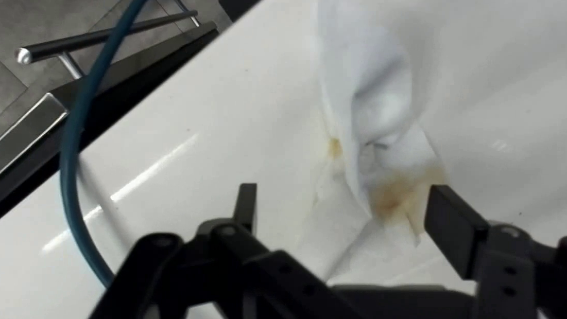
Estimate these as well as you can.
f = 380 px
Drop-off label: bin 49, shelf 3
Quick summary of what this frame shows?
A wrist or gripper camera looks down at a crumpled white tissue with brownish stains on a shiny white surface, with black gripper fingers at the bottom, a blue cable on the left and a metal bar handle at the top left.
Looking at this photo, what's the depth of the spot at pixel column 377, row 133? Reply in plain English.
The spot at pixel column 377, row 133 sits about 204mm away.
The spot at pixel column 553, row 41 vs the spot at pixel column 1, row 195: is the first one nearer the camera? Answer yes or no.
yes
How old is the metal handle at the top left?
I can't tell its age from a photo.
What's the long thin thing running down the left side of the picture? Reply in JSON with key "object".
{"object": "blue cable or hose"}
What's the distance between the spot at pixel column 85, row 201 and the stained paper towel at pixel column 384, row 174? Reply in plain English.
It's about 180mm.
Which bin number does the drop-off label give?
The label says bin 49.
